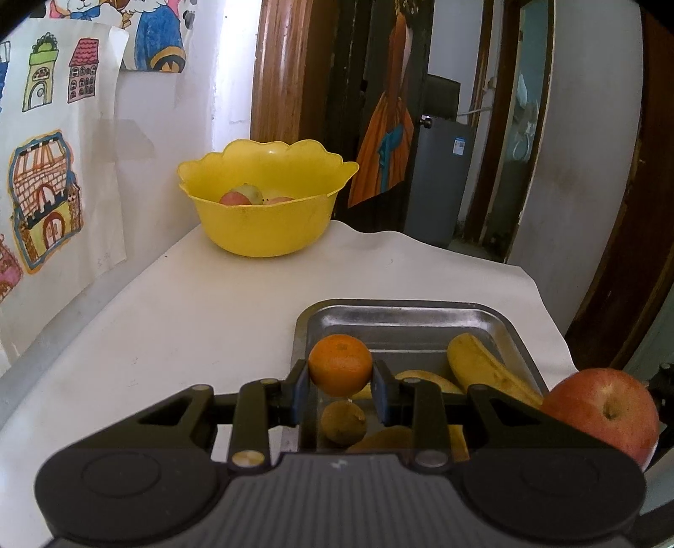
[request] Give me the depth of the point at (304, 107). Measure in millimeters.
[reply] 417 mm
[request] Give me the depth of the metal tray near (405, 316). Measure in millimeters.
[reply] 289 mm
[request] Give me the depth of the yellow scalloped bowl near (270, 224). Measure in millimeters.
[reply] 310 mm
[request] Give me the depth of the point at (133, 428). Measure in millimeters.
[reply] 63 mm
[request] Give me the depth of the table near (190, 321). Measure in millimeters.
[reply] 262 mm
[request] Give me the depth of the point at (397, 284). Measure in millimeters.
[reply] 358 mm
